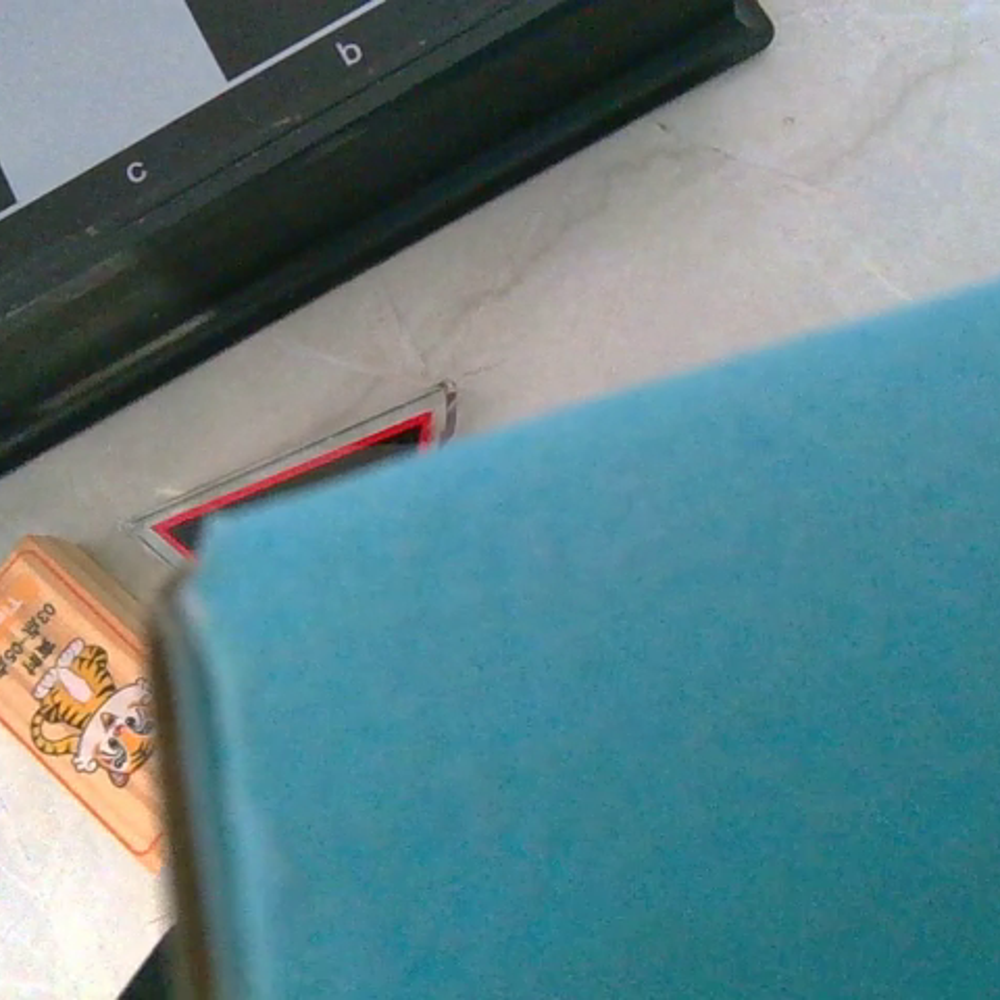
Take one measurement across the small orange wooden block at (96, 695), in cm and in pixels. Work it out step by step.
Physical size: about 2.7 cm
Edge pixels: (37, 755), (142, 651)
Size in the image = sqrt((142 - 37)^2 + (755 - 651)^2) = 148 px
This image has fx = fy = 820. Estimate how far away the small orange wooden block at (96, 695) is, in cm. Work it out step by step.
Depth = focal length * physical size / size in the image = 820 * 2.7 / 148 = 15.0 cm
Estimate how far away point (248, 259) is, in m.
0.152
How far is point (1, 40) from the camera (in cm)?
13.7
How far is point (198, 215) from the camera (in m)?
0.132
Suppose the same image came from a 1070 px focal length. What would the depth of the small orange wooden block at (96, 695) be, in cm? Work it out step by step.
Depth = focal length * physical size / size in the image = 1070 * 2.7 / 148 = 19.5 cm
